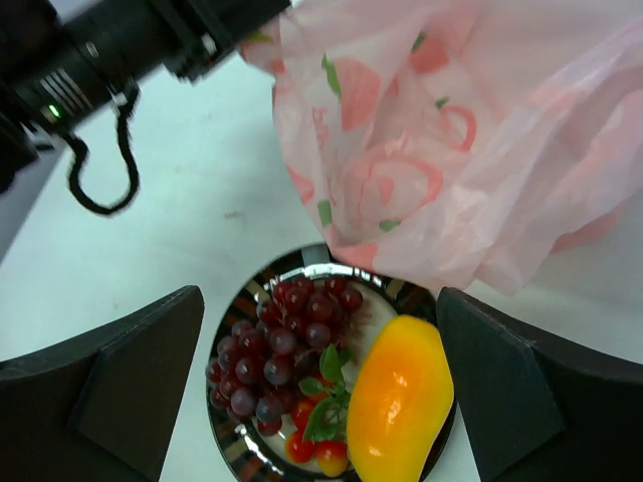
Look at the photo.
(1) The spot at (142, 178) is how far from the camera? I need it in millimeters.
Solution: 533 mm
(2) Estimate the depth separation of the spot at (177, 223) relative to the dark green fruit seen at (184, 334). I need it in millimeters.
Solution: No dark green fruit in view, so I can't say.
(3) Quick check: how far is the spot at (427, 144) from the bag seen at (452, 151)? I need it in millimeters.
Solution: 25 mm
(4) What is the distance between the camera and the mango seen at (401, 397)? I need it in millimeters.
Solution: 246 mm
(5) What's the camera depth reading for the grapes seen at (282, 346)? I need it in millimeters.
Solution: 286 mm
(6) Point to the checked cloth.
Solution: I don't see any checked cloth in this image.
